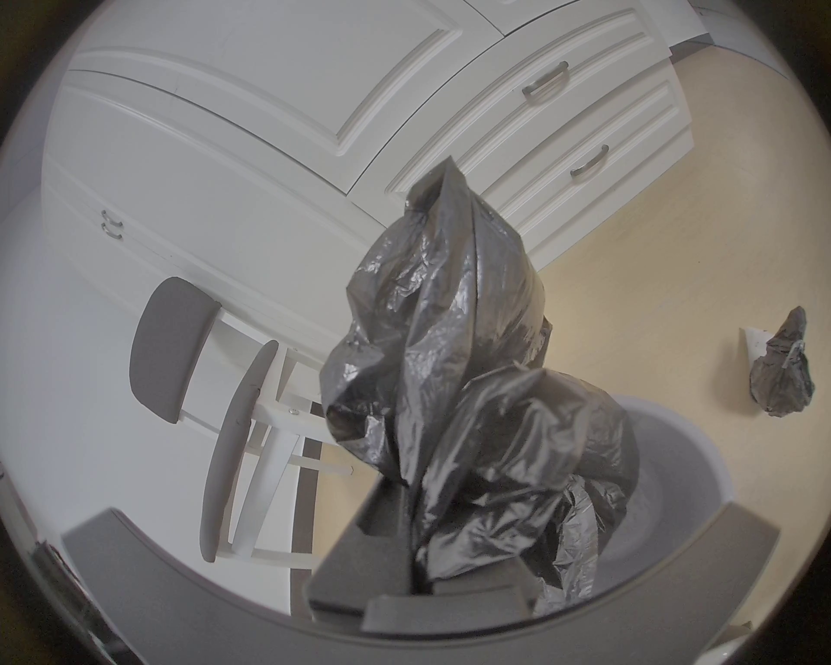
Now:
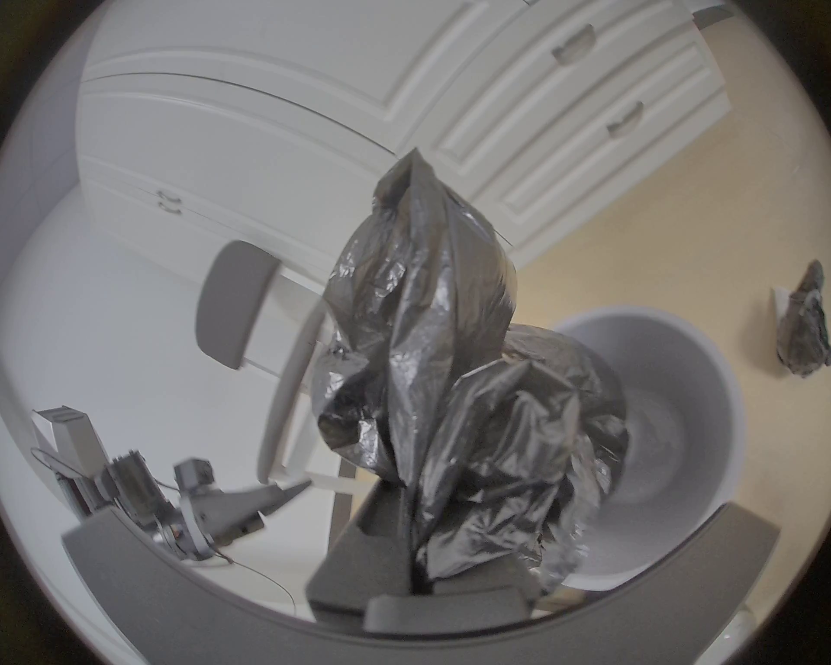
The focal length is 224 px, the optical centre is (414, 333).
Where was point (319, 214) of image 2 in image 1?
[262, 256]
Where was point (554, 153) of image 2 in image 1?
[514, 199]
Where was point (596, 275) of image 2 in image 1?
[556, 323]
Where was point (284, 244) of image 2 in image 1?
[224, 285]
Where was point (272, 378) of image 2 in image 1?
[209, 433]
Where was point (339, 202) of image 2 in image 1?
[283, 244]
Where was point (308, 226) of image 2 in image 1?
[250, 267]
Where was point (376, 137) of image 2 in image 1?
[327, 173]
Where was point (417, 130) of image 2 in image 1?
[370, 168]
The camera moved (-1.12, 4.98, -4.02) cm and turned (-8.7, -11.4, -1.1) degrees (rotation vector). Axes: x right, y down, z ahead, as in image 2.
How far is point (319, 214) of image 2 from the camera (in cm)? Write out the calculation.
Match in image 1: (262, 256)
Lens distortion: too large to triangulate
Depth by eye: about 49.6 cm
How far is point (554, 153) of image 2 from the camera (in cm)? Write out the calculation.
Match in image 1: (514, 199)
Lens distortion: too large to triangulate
Depth by eye: about 32.9 cm
